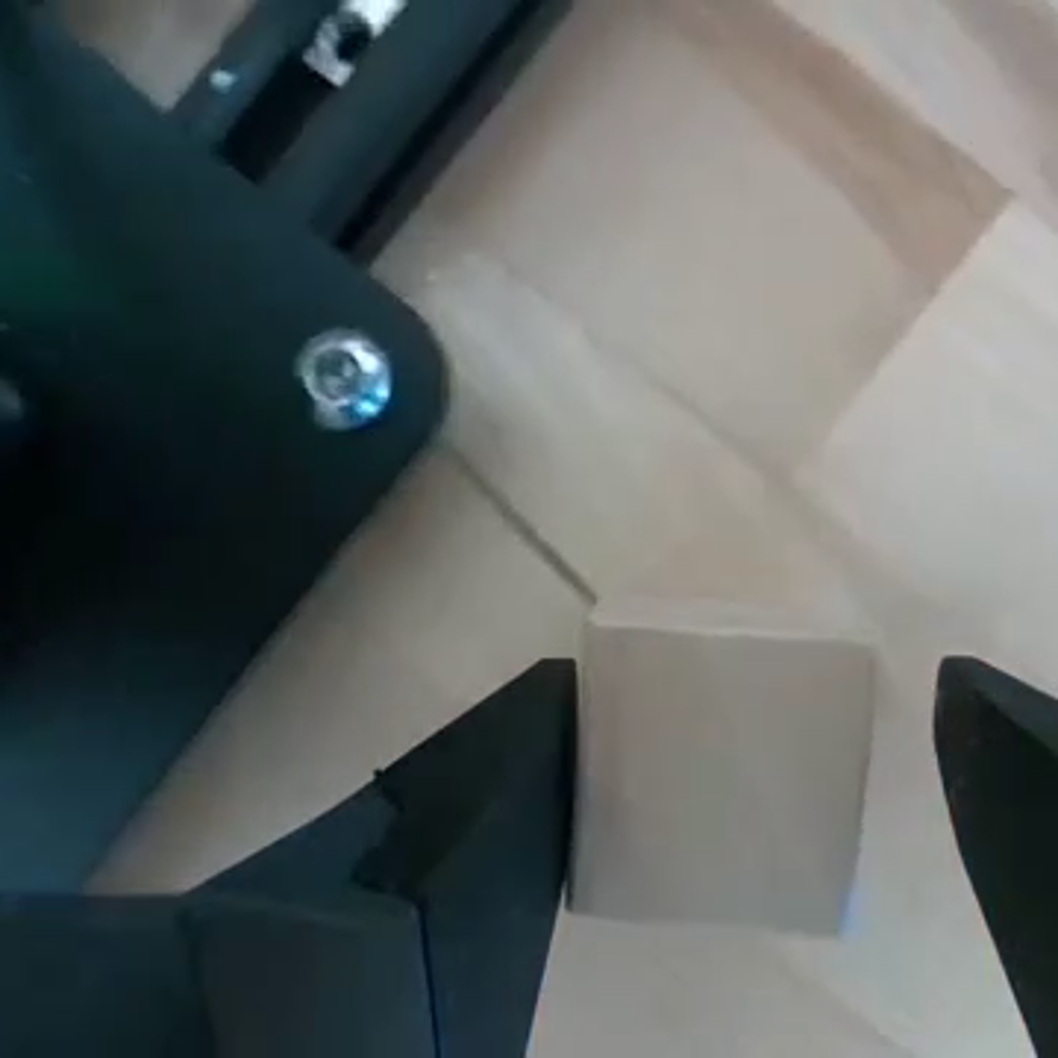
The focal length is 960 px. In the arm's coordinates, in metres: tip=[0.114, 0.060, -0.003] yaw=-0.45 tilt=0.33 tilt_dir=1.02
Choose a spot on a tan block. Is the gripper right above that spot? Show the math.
Tan block: at (724, 692)
Where the gripper would land: (740, 704)
Error right in the image: about -0.003 m
Error up in the image: about 0.003 m
Image right, in the arm's axes = (cos(yaw), sin(yaw)) = (cos(-0.45), sin(-0.45)) = (0.900, -0.435)
Image up, in the arm's axes = (-sin(yaw), cos(yaw)) = (0.435, 0.900)
Move = error right * image right + error up * image up = -0.003 * (0.900, -0.435) + 0.003 * (0.435, 0.900) = (-0.001, 0.004) m
Target = tip + move = (0.114, 0.060) + (-0.001, 0.004) = (0.113, 0.064) m
Distance to move = sqrt((-0.001)^2 + 0.004^2) = 0.004 m
Lined up (within 0.02 m)? 0.004 < 0.02, so yes
